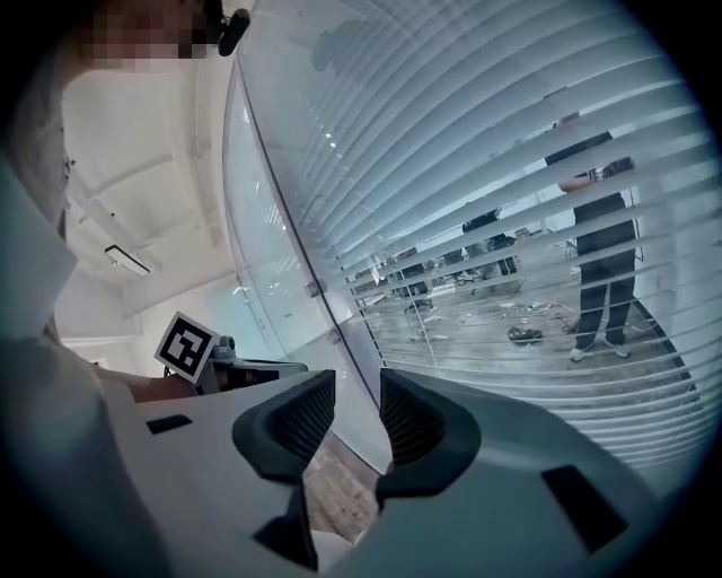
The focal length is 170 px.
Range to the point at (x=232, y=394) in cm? 6.3 cm
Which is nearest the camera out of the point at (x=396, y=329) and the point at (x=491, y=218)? the point at (x=491, y=218)
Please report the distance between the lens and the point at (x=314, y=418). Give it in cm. 8.2 cm
